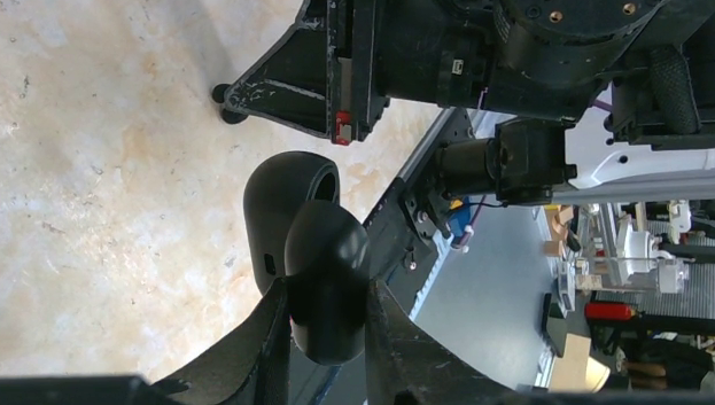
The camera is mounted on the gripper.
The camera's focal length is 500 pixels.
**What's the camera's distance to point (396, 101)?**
approximately 20.6 in

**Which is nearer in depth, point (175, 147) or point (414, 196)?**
point (175, 147)

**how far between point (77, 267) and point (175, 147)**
approximately 3.6 in

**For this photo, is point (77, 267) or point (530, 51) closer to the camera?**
point (530, 51)

